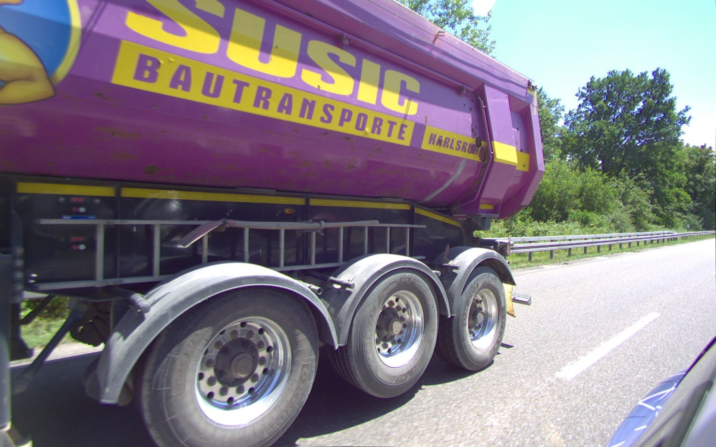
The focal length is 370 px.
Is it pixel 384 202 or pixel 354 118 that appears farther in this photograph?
pixel 384 202

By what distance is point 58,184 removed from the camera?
1.77 meters

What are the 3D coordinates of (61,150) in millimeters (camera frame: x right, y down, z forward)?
(-1459, -332, 1853)

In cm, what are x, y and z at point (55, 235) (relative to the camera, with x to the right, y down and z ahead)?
(-157, 8, 195)

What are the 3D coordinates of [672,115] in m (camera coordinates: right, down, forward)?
(41.46, -12.99, 48.03)

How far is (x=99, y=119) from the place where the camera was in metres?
1.79

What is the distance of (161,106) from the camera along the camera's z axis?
187 cm

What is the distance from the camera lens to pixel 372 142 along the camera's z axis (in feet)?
9.36

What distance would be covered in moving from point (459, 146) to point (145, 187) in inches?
106

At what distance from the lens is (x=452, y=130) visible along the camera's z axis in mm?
3433

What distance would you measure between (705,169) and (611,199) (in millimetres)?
55472

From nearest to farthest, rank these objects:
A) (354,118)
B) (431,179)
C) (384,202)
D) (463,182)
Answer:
(354,118) → (384,202) → (431,179) → (463,182)

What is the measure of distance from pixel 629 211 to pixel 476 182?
34.5 m

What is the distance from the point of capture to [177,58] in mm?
1871

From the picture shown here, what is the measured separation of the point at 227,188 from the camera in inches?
98.9

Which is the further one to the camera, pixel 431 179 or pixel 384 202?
pixel 431 179

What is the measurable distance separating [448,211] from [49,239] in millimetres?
3524

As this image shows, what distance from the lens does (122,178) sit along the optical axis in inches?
81.3

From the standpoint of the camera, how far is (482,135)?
375cm

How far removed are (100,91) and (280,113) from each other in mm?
933

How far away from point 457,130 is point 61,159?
2972mm

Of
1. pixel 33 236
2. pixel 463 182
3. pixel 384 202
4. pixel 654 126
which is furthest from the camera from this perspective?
pixel 654 126

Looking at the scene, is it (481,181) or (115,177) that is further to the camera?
(481,181)
